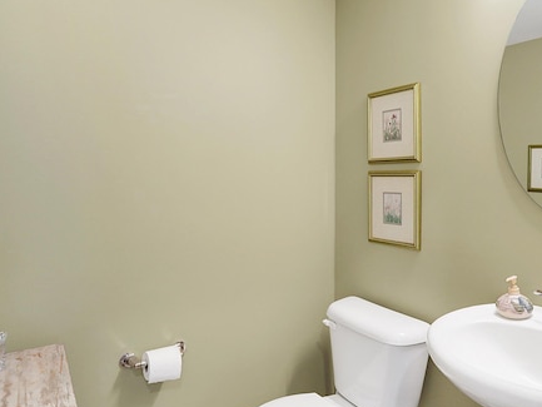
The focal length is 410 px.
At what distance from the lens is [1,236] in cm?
148

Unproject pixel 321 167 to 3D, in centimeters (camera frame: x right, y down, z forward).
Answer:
(27, -19, 214)

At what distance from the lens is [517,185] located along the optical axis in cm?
135

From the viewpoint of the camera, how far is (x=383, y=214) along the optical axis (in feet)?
6.14

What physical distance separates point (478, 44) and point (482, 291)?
3.05ft

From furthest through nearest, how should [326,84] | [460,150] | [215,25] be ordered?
[326,84] → [215,25] → [460,150]

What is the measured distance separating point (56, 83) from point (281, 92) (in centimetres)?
94

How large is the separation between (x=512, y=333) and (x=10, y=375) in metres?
1.51

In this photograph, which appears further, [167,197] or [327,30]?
[327,30]

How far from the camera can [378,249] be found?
6.31ft

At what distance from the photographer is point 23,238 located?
1.51m

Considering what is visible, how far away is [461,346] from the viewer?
1126 millimetres

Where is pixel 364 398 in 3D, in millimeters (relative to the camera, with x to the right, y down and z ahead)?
(385, 789, 1669)

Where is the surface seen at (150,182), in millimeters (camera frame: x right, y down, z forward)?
(-477, -89, 1705)

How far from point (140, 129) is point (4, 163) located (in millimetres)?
455

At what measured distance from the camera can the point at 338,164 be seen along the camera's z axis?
7.08ft

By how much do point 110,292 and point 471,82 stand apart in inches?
63.0

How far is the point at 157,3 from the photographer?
5.47 ft

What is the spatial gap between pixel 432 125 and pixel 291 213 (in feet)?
2.64

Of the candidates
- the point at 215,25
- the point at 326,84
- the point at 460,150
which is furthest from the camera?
the point at 326,84

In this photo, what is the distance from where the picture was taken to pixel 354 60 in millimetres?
2003

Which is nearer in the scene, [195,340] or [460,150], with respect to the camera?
[460,150]

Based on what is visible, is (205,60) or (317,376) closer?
(205,60)
